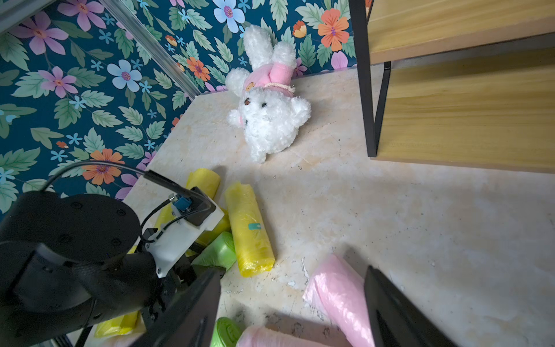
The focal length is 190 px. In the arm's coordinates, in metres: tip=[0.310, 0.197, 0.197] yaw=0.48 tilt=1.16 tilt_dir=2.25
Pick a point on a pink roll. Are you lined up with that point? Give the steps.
Pink roll: at (339, 294)
Going straight down, the gripper lands at: (349, 306)
Error right in the image: about -0.008 m
Error up in the image: about 0.010 m
Image right, in the arm's axes = (cos(yaw), sin(yaw)) = (cos(0.48), sin(0.48)) = (0.887, 0.462)
Image up, in the arm's axes = (-sin(yaw), cos(yaw)) = (-0.462, 0.887)
Move = error right * image right + error up * image up = -0.008 * (0.887, 0.462) + 0.010 * (-0.462, 0.887) = (-0.012, 0.005) m
Target = tip + move = (0.310, 0.197) + (-0.012, 0.005) = (0.298, 0.202) m
Length of the move = sqrt((-0.012)^2 + 0.005^2) = 0.013 m
Lined up (within 0.02 m)? 0.013 < 0.02, so yes
